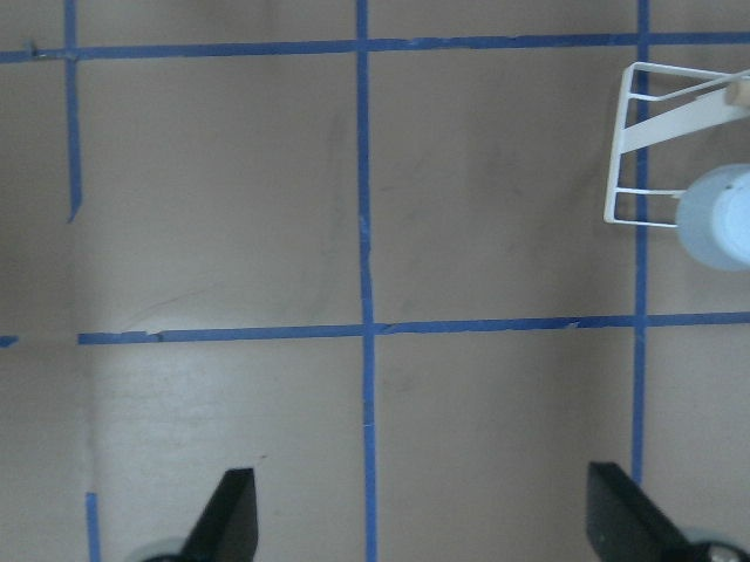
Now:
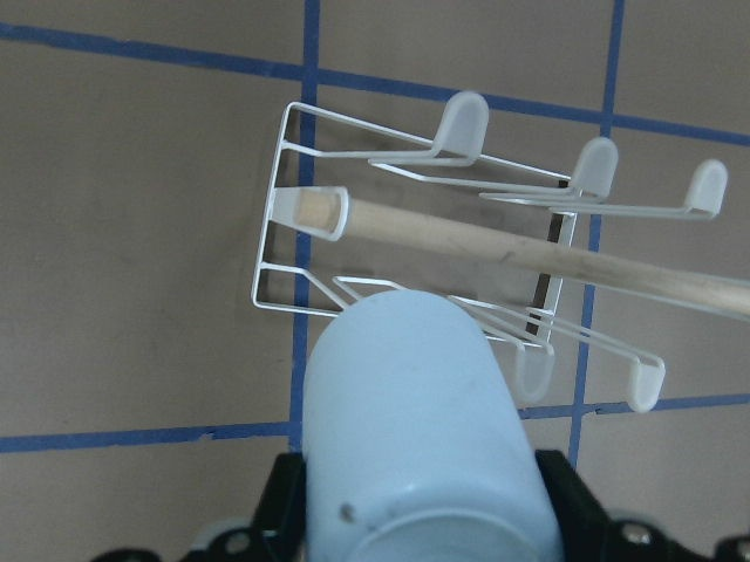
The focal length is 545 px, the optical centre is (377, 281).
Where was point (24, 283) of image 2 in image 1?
[451, 212]
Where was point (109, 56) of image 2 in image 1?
[503, 48]
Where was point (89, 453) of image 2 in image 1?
[492, 335]
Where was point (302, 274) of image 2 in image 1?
[644, 195]
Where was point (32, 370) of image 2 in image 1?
[456, 273]
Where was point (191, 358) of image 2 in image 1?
[561, 264]
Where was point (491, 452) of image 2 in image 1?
out of view
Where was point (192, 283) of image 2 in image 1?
[561, 207]
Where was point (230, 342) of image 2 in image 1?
[588, 251]
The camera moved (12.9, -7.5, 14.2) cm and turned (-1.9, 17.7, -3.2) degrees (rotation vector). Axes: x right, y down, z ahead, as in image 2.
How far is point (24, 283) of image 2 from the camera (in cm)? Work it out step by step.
Match in image 1: (451, 212)
Lens distortion: small
Corrected for the turn = (451, 212) rotated by (1.9, -17.7, 3.2) degrees = (286, 193)
Parallax in x = 286 - 24 = 262 px
Pixels from centre = 286 - 377 = -91 px
Depth = (focal length × move right - pixels from centre × move ahead) / parallax = (545 × 12.9 - (-91) × 14.2) / 262 = (7030.5 - (-1292.2)) / 262 = 8322.7 / 262 = 31.8 cm
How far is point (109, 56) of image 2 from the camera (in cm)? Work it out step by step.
Match in image 1: (503, 48)
Lens distortion: small
Corrected for the turn = (503, 48) rotated by (1.9, -17.7, 3.2) degrees = (346, 35)
Parallax in x = 346 - 109 = 237 px
Pixels from centre = 346 - 377 = -31 px
Depth = (focal length × move right - pixels from centre × move ahead) / parallax = (545 × 12.9 - (-31) × 14.2) / 237 = (7030.5 - (-440.2)) / 237 = 7470.7 / 237 = 31.5 cm
